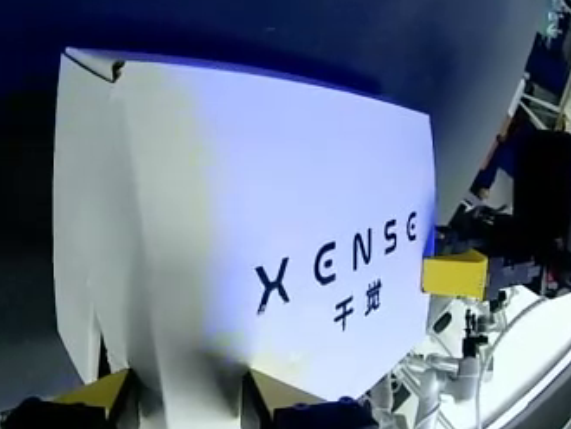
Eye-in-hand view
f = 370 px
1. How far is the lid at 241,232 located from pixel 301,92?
53 mm
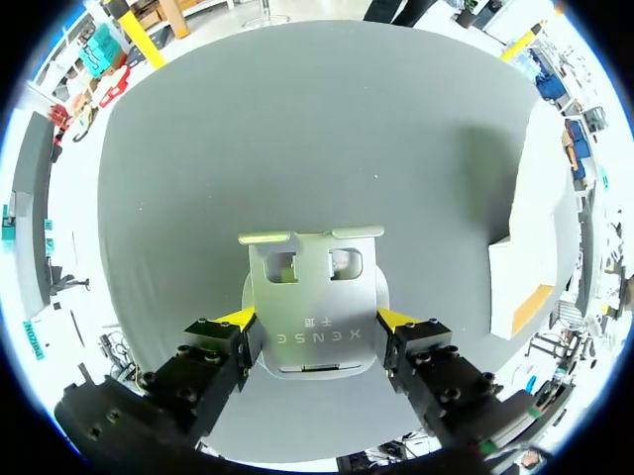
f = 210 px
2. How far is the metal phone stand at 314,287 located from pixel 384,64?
295 mm
